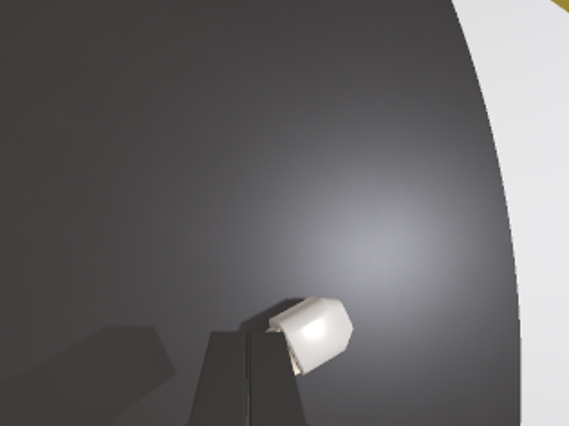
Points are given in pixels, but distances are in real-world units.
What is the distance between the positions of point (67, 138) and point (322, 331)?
105mm

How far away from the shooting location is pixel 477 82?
0.617 feet

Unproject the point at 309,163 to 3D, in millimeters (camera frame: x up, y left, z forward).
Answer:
(18, -9, 154)

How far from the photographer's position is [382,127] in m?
0.17

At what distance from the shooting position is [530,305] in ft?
0.59

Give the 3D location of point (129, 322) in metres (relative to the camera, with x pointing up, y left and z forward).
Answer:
(-0.035, 0.050, 0.128)

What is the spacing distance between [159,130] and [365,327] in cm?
10.2

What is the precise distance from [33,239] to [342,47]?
0.14m

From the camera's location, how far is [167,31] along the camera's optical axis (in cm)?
14.5

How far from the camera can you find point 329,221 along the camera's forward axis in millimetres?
154

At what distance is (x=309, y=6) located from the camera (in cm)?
16.5

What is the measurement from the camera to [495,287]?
174 millimetres

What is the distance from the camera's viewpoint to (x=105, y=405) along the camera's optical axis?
0.12 m
